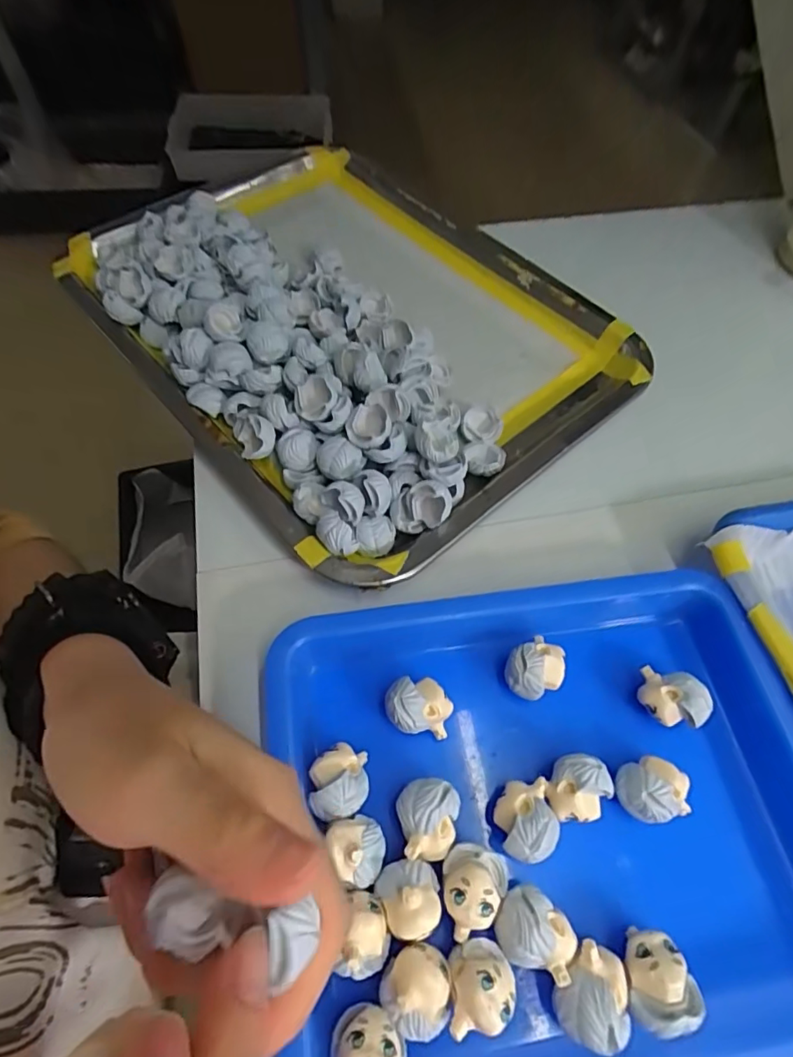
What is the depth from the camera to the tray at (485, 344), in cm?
35.5
